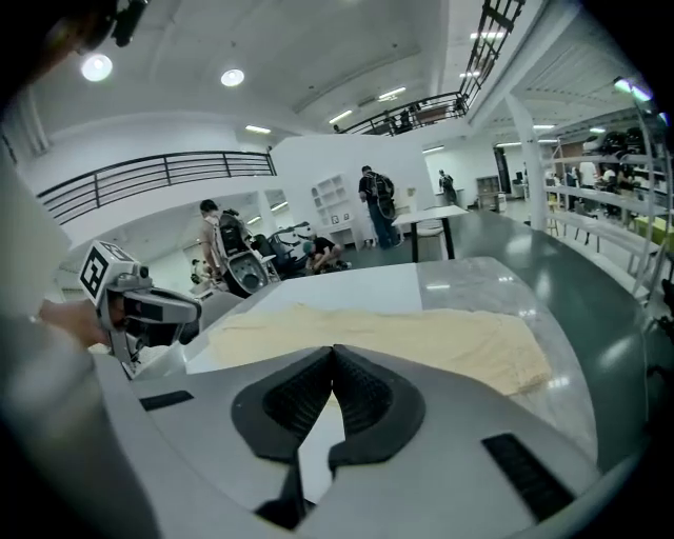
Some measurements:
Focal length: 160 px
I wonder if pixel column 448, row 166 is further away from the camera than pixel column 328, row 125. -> No
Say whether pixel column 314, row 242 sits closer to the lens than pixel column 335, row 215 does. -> Yes
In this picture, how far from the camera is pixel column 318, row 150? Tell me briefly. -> It's 3.63 metres away.
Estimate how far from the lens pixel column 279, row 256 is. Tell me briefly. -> I'd say 3.06 metres.
